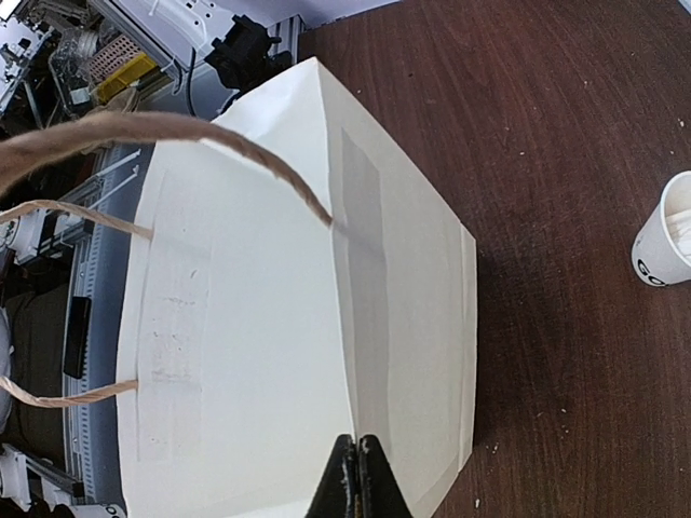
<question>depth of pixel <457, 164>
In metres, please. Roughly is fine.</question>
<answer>0.41</answer>
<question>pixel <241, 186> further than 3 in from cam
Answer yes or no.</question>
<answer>yes</answer>
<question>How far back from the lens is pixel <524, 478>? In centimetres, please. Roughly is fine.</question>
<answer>28</answer>
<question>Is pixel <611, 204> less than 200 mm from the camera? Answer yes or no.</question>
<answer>no</answer>
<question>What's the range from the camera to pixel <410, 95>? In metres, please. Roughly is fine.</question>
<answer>0.46</answer>
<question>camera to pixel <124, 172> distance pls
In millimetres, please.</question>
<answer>657</answer>
